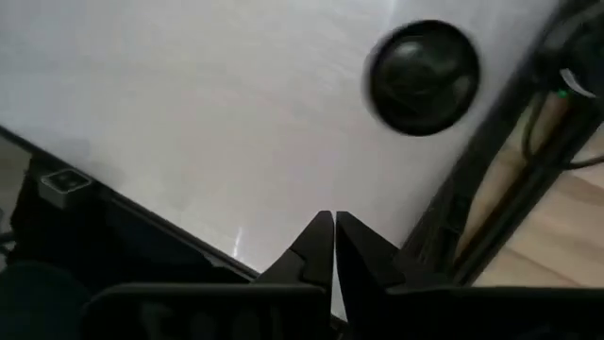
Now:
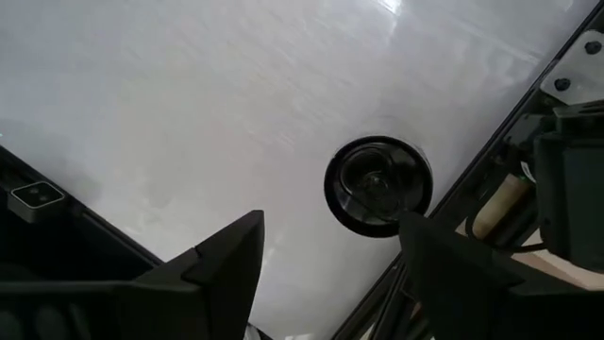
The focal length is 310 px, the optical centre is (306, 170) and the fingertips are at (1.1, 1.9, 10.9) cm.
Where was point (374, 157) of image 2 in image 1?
[415, 55]
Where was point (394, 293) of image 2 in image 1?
[435, 228]
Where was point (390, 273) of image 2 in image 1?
[429, 214]
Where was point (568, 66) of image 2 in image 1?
out of view
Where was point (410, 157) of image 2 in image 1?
[453, 49]
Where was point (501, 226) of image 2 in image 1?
[544, 148]
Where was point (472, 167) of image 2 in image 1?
[506, 90]
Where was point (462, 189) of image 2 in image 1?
[500, 113]
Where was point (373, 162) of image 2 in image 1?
[412, 63]
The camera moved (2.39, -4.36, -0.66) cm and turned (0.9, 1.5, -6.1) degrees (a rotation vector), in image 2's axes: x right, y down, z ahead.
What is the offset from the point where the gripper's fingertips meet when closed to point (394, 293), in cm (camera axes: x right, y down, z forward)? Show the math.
Same point in image 1: (435, 228)
Lens distortion: small
Corrected for the turn = (435, 228) rotated by (-0.9, -1.5, 6.1) degrees = (419, 245)
Disparity in y = 245 − 293 = -48 px
Pixels from centre = 245 − 170 = 75 px
Depth = (focal length × move down − pixels from centre × move ahead) ÷ disparity = (310 × (-4.36) − 75 × (-0.66)) ÷ (-48) = (-1351.6 − (-49.5)) ÷ (-48) = -1302.1 ÷ (-48) = 27.1 cm
Right of the camera = (x − centre x) × depth ÷ focal length = (394 − 306) × 27.1 ÷ 310 = 7.7 cm
Down from the camera = (y − centre y) × depth ÷ focal length = (293 − 170) × 27.1 ÷ 310 = 10.8 cm
Offset = (right, down, depth) − fingertips = (7.7, 10.8, 27.1) − (1.1, 1.9, 10.9) = (6.6, 8.9, 16.2) cm
Is that point where the fingertips would close? no
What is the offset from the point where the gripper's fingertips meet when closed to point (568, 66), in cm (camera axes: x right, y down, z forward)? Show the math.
Same point in image 1: out of view, so can't triangulate
Depth by eye ≈ 23.6 cm
Right of the camera ≈ 20.3 cm
Down from the camera ≈ -8.1 cm
Offset = (right, down, depth) − fingertips = (20.3, -8.1, 23.6) − (1.1, 1.9, 10.9) = (19.2, -10.0, 12.7) cm
Is that point where the fingertips would close? no
